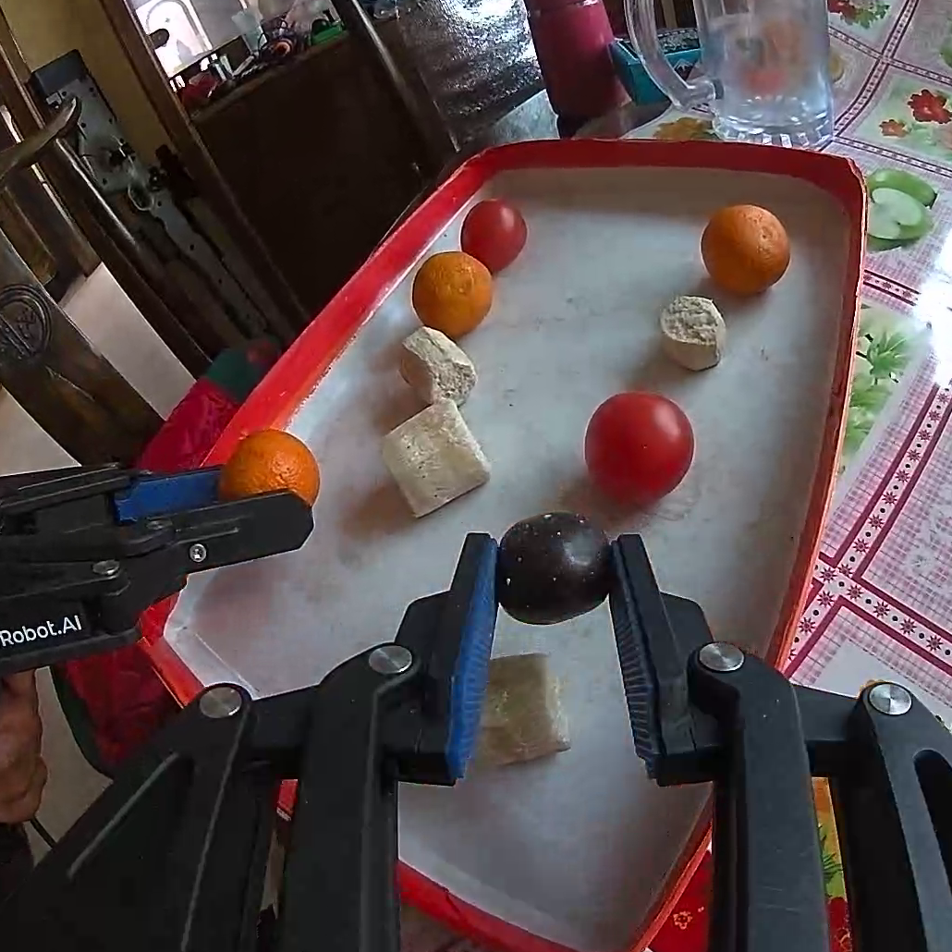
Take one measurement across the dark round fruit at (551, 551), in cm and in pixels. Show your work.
Real size ≈ 2.4 cm
Endpoints: (548, 513), (559, 623)
Size in pixels = √((559 − 548)² + (623 − 513)²) = 111 px
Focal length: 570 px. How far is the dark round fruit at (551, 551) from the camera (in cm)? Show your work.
Depth = focal length × real size ÷ size in pixels = 570 × 2.4 ÷ 111 = 12.3 cm
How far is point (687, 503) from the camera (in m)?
0.165
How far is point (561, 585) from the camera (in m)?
0.115
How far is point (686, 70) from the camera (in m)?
0.349
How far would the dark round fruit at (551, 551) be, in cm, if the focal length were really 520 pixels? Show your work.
Depth = focal length × real size ÷ size in pixels = 520 × 2.4 ÷ 111 = 11.2 cm
